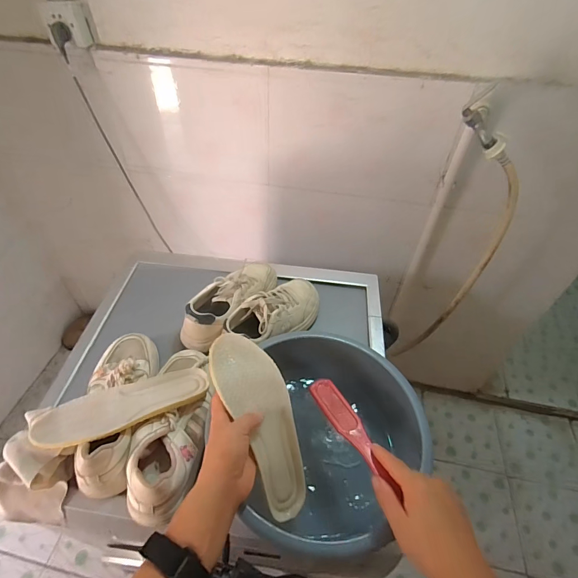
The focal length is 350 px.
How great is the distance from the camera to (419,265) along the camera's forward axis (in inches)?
43.64

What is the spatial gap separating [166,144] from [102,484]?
0.877m

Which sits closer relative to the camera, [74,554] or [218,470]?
[218,470]

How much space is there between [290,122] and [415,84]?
300 mm

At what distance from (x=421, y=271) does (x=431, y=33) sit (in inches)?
24.73

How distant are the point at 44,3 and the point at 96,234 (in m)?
0.833

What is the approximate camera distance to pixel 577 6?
2.295 feet

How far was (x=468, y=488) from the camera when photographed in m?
1.308

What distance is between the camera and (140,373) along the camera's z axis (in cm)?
56.9

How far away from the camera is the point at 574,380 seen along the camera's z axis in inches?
66.41

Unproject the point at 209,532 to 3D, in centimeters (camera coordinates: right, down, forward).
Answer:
(-7.8, 23.7, 33.8)

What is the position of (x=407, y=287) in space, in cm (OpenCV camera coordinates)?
(38.5, -0.6, 117.4)

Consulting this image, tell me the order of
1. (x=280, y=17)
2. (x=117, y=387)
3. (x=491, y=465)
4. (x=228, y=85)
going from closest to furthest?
(x=117, y=387) < (x=280, y=17) < (x=228, y=85) < (x=491, y=465)

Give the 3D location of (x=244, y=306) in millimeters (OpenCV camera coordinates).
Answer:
(-85, 32, 648)

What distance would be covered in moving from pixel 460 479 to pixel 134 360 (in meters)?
1.337

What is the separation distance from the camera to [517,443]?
58.01 inches

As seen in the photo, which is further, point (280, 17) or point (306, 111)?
point (306, 111)

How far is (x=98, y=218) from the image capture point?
1.434 meters

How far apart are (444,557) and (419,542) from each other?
22 mm

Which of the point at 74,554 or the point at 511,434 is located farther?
the point at 511,434

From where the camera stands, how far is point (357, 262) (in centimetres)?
117.3

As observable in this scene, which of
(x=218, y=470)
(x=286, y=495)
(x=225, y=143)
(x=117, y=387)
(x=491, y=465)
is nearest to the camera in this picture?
(x=218, y=470)

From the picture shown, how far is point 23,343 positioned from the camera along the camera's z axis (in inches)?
55.57
